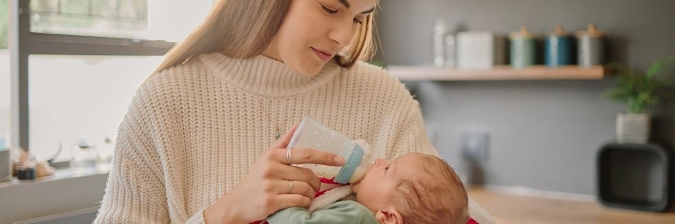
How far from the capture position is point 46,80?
2650 mm

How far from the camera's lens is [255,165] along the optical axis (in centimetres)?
112

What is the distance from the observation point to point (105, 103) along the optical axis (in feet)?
9.61

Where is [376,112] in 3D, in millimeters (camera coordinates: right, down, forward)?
(83, 1, 1394)

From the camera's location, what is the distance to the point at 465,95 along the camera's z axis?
366 cm

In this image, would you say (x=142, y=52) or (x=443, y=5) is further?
(x=443, y=5)

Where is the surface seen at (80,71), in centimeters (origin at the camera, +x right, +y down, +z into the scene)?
(-110, -18, 280)

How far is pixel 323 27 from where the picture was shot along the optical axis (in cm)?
119

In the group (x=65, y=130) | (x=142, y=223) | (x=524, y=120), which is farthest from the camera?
(x=524, y=120)

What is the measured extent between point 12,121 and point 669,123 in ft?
9.55

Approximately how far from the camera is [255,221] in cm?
112

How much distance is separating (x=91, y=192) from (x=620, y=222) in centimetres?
222

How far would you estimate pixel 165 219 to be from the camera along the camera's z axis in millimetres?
1258

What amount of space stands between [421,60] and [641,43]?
117cm

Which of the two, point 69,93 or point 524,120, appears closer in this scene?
point 69,93

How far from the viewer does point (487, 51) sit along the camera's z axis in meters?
3.36

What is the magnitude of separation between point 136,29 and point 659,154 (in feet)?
8.23

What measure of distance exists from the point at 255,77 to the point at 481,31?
2.46 metres

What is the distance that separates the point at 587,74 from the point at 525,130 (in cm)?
54

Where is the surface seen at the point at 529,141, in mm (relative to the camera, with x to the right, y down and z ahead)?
(1028, 161, 3502)

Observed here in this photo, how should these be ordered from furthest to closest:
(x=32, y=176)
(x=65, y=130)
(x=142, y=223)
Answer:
1. (x=65, y=130)
2. (x=32, y=176)
3. (x=142, y=223)

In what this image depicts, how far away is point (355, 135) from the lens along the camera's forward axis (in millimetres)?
1373

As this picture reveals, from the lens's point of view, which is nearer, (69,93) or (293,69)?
(293,69)
